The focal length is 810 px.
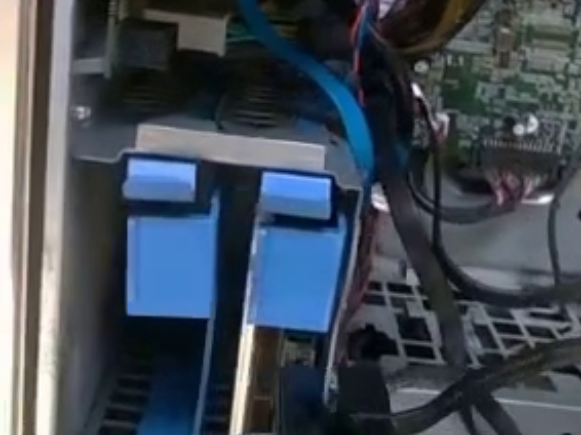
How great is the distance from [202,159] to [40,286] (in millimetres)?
48

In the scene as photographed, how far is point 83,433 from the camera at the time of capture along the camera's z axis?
264mm

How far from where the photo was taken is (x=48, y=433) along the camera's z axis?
0.202 meters

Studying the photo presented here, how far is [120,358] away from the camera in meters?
0.309

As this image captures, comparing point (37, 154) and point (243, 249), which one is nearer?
point (37, 154)

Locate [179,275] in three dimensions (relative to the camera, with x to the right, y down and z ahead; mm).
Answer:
(-27, 14, 198)

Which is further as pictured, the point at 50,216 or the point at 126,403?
the point at 126,403

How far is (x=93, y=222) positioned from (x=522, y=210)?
201mm

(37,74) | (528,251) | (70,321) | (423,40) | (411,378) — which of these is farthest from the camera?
(528,251)

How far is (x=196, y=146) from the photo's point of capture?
0.614ft

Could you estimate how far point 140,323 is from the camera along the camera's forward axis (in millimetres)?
331

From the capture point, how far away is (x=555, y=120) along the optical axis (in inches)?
12.74

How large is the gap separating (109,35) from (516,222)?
217 mm

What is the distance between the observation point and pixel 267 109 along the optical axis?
0.217 meters

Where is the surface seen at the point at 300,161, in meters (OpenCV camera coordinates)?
(0.002, -0.013, 0.189)

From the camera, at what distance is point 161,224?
193 millimetres

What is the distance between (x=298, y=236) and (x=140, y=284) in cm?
4.0
